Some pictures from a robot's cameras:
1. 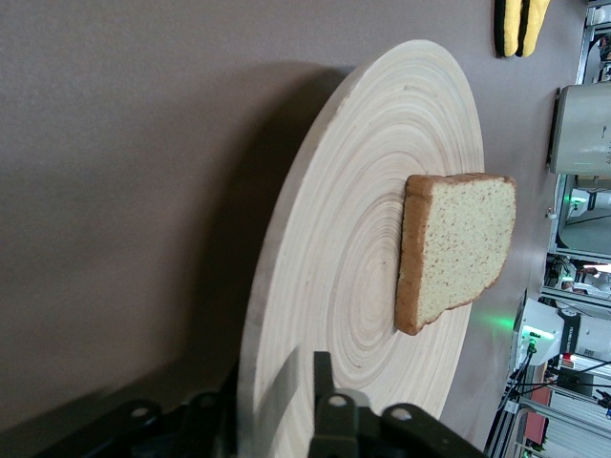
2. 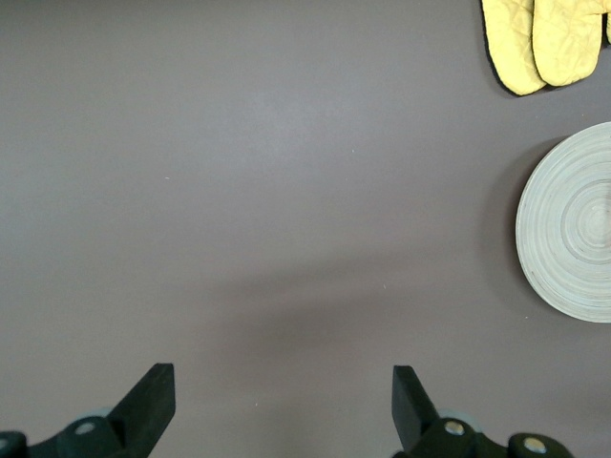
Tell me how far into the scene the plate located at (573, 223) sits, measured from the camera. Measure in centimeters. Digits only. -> 55.4
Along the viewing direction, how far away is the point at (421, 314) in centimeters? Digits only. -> 58.1
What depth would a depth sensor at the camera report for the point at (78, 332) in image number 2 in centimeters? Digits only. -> 57.6
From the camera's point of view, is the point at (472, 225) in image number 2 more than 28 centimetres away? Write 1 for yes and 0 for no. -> 1
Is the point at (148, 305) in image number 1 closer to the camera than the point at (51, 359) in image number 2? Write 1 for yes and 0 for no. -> 1
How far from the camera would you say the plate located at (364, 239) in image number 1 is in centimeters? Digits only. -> 21.6
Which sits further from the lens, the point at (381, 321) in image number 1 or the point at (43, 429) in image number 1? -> point at (381, 321) in image number 1
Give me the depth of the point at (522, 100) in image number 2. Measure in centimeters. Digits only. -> 54.2
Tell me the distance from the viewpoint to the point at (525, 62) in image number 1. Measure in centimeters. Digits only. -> 60.7
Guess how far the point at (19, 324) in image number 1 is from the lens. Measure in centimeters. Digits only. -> 9.7
